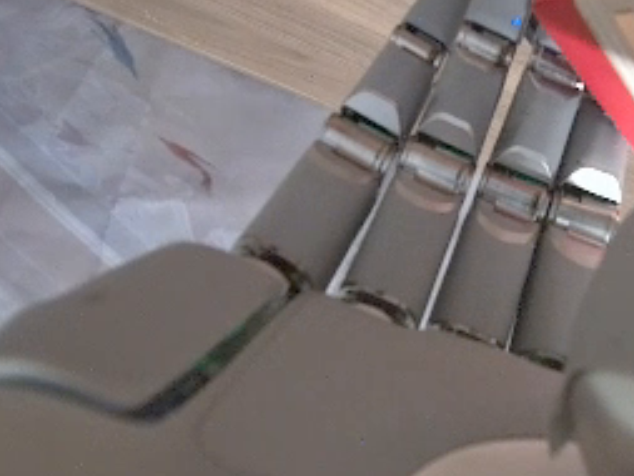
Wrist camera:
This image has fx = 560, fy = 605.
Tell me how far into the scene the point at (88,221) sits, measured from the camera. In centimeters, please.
51.4 cm
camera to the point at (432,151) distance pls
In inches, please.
4.4 in
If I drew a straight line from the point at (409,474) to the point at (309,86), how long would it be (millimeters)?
441 mm
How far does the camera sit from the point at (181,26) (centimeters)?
48.8 cm
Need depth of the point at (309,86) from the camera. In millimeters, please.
478 mm
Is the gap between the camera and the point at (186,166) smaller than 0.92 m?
yes
